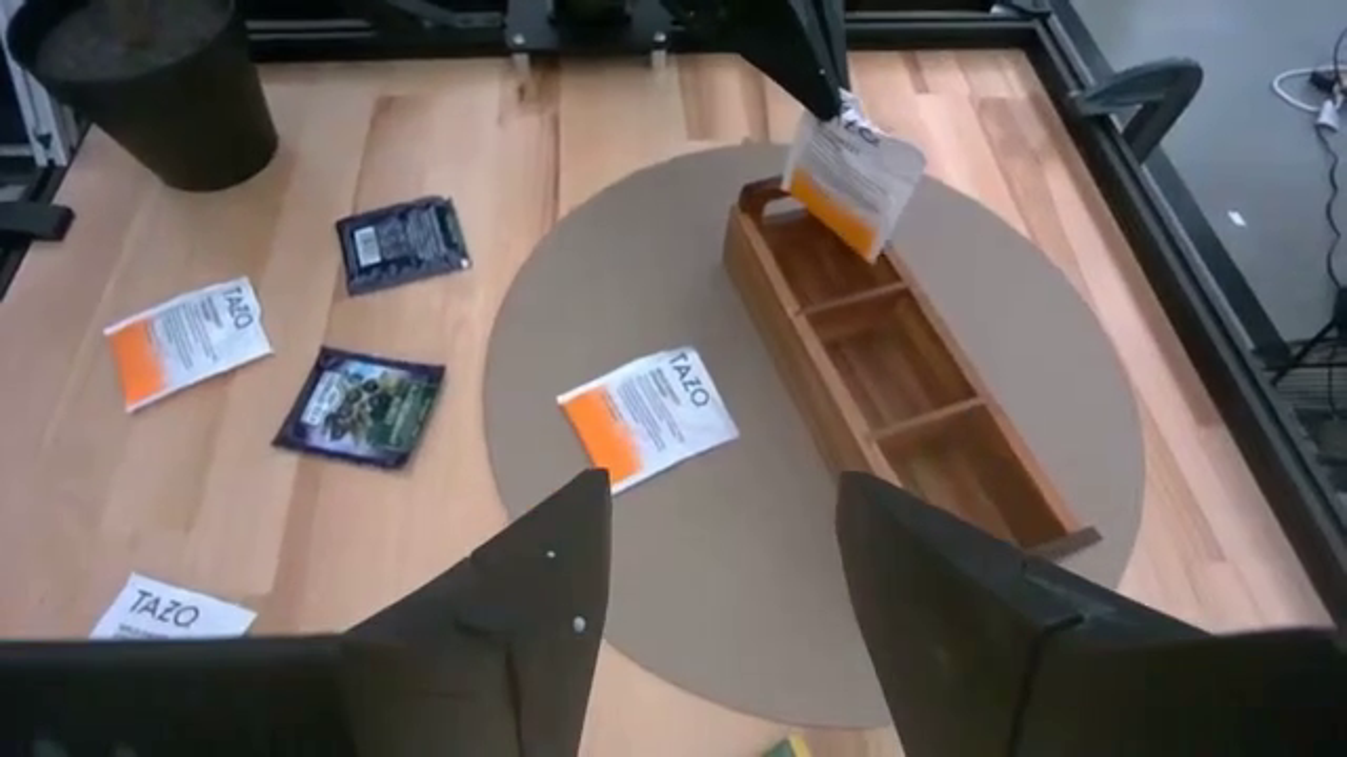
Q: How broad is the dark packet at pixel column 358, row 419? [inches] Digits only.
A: 2.9
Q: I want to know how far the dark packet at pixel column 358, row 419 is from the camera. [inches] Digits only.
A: 14.7
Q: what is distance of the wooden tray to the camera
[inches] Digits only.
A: 15.5
